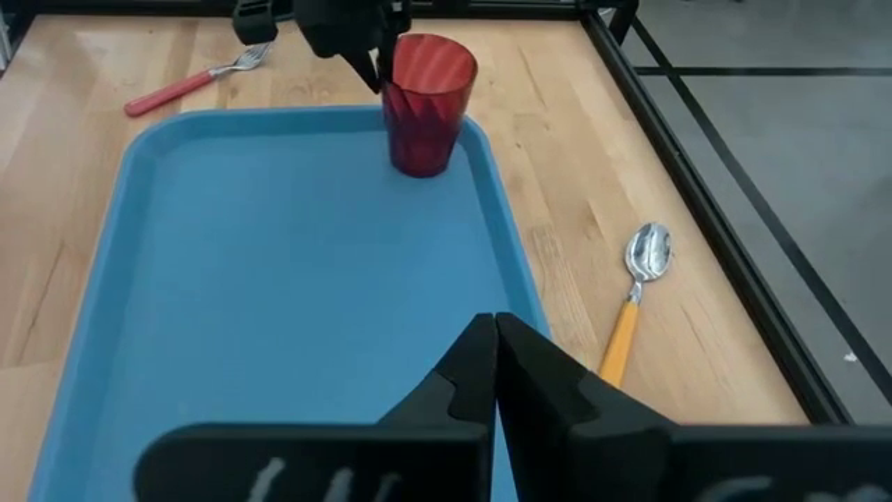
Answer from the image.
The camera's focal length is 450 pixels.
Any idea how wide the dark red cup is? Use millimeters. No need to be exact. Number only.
71
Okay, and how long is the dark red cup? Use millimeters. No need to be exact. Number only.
128
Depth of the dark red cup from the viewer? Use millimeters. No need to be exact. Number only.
368
